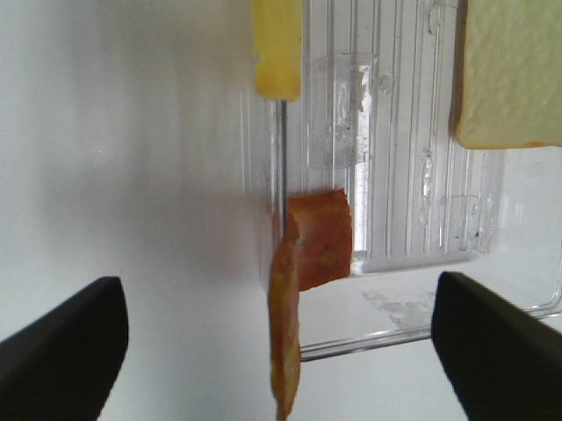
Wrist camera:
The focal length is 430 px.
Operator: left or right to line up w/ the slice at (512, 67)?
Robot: right
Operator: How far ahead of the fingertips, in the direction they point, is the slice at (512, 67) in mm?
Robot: roughly 84 mm
